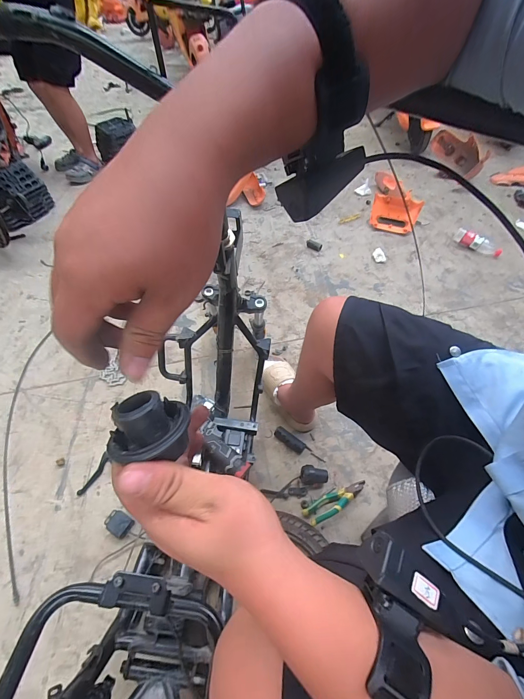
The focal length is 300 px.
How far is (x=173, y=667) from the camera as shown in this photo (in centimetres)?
53.2

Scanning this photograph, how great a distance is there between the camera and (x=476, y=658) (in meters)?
0.22

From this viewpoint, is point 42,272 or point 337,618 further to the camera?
point 42,272

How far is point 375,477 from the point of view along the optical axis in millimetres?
840

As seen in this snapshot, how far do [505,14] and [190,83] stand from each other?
0.19 meters

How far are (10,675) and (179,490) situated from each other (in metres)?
0.33

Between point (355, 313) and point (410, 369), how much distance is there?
0.12 m

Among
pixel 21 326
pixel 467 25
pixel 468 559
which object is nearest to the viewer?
pixel 467 25

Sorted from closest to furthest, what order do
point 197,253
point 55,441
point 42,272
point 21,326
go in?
point 197,253 → point 55,441 → point 21,326 → point 42,272

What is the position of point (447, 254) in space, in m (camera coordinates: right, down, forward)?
(0.895, -0.459, 1.443)

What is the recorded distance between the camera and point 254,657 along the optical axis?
0.25 metres

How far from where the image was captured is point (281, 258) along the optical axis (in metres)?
1.48

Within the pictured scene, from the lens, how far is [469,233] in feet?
4.75

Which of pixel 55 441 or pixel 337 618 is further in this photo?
pixel 55 441

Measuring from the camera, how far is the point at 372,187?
186.5cm

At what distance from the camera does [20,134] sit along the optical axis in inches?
78.48

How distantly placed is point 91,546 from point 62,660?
0.20 m

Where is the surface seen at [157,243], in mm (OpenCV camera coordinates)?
(-52, -52, 147)

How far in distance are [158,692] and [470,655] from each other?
0.56m

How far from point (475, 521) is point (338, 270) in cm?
120.0

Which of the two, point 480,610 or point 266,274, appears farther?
point 266,274

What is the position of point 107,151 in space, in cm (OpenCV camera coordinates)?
(-96.4, -123.9, 186.9)

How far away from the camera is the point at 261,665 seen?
242mm
